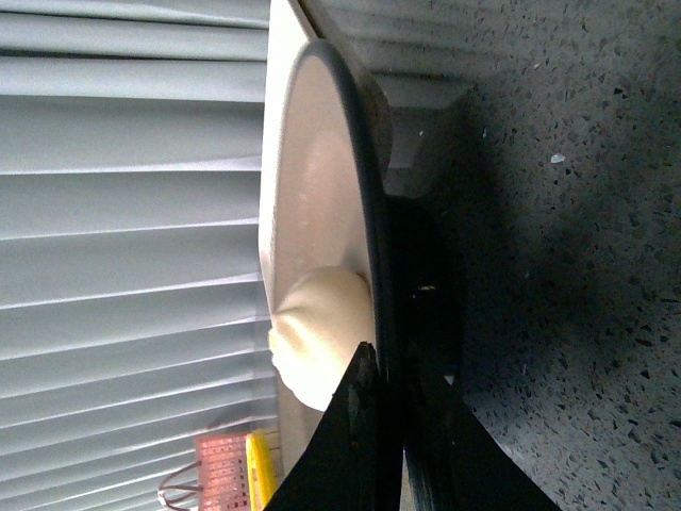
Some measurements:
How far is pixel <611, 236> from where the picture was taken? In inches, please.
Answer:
Around 4.1 inches
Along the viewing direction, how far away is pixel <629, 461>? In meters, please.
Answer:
Around 0.104 meters
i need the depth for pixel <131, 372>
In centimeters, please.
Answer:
Around 92.8 centimeters
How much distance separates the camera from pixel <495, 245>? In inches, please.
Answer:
Around 5.7 inches
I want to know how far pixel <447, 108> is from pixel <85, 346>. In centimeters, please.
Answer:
Around 86.3 centimeters
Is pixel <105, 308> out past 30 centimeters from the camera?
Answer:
Yes
